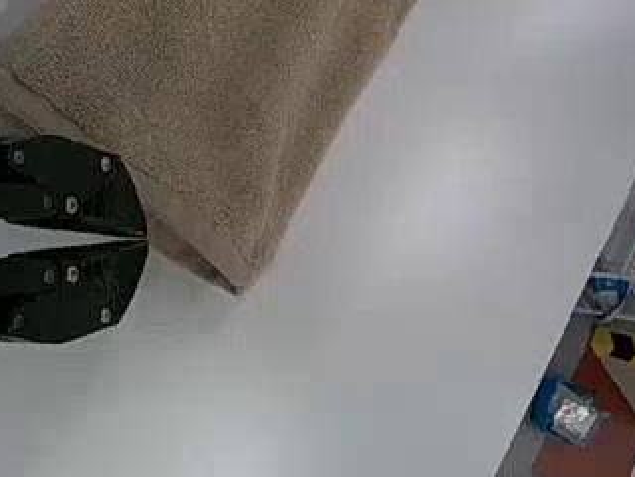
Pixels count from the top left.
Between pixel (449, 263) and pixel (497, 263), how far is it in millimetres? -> 61 mm.
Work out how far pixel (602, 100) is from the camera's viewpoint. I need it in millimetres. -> 474 mm.
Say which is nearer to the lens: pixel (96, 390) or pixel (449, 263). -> Pixel (96, 390).
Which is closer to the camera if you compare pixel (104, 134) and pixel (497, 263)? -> Pixel (104, 134).
